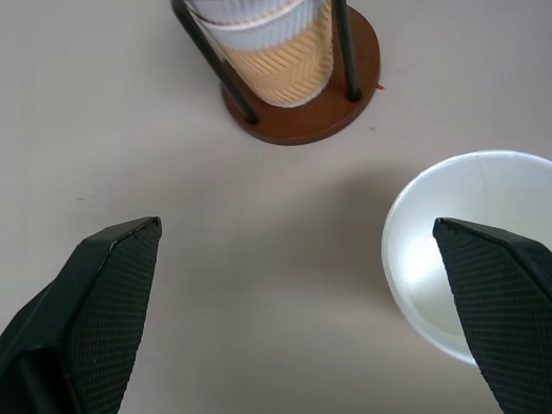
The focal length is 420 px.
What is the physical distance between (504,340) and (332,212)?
0.564ft

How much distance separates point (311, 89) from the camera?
24.5 cm

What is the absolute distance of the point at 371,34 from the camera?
262mm

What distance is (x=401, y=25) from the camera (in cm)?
26.4

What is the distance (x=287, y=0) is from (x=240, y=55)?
4.0 cm

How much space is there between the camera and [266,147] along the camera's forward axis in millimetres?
268

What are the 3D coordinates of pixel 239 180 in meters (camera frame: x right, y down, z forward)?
(-0.024, -0.017, 0.268)

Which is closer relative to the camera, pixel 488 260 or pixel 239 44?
pixel 488 260

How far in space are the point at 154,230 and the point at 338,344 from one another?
16.1 cm

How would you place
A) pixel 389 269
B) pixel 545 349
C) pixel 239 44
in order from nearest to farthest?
pixel 545 349
pixel 389 269
pixel 239 44

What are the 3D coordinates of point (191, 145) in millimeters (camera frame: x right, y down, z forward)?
(-58, -42, 281)

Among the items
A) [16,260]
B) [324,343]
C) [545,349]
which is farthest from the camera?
[16,260]

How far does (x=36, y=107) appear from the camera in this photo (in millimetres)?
327

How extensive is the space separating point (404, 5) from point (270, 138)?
12.2 centimetres

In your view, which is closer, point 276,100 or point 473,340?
point 473,340

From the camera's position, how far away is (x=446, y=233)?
102mm

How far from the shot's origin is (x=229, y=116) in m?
0.28

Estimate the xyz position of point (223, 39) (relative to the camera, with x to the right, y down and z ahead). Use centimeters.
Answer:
(-2.4, -7.6, 18.4)

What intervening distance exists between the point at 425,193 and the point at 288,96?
11.1 cm

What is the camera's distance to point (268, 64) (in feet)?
0.67

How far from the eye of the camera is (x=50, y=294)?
0.06 meters

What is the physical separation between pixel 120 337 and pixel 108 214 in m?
0.23

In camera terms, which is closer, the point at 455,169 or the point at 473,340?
the point at 473,340
